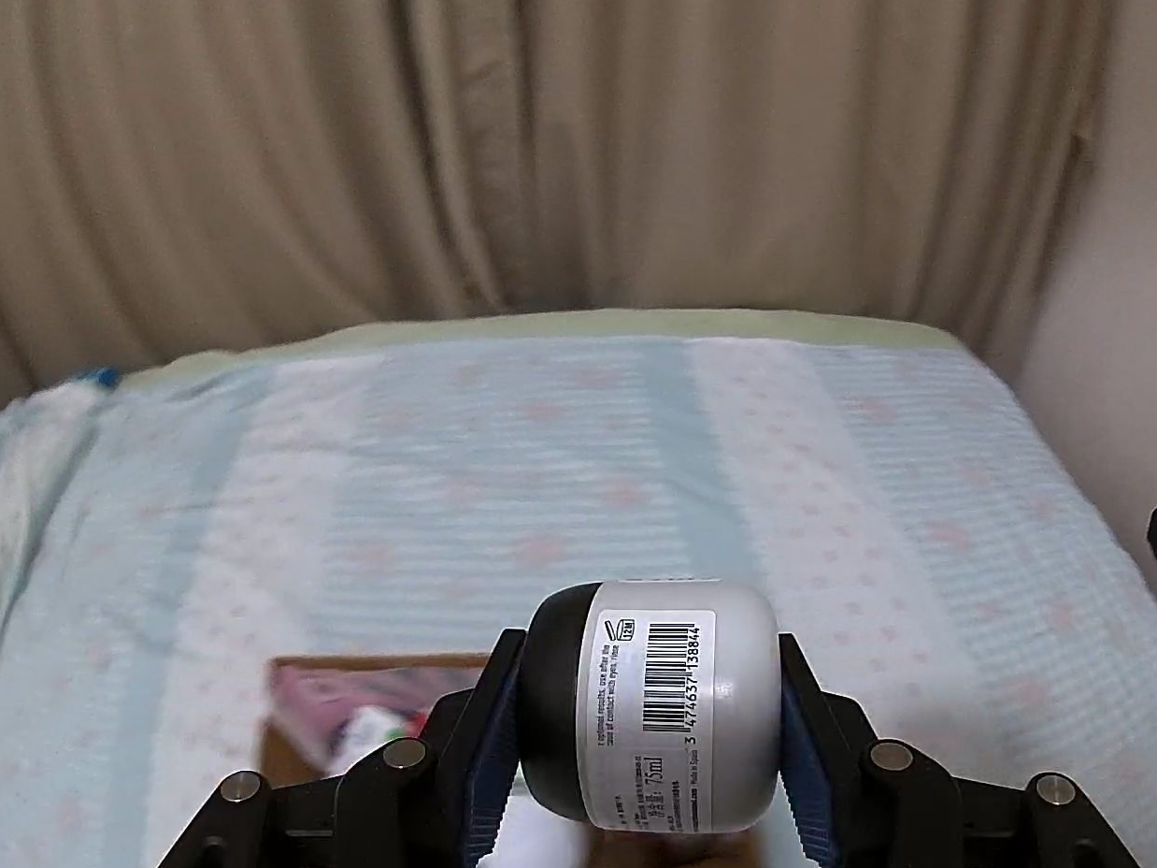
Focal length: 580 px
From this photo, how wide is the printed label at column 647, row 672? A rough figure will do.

2 centimetres

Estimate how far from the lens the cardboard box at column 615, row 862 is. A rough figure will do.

35 centimetres

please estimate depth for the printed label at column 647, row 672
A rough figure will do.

10 centimetres

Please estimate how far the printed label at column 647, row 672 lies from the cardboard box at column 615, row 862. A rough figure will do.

34 centimetres

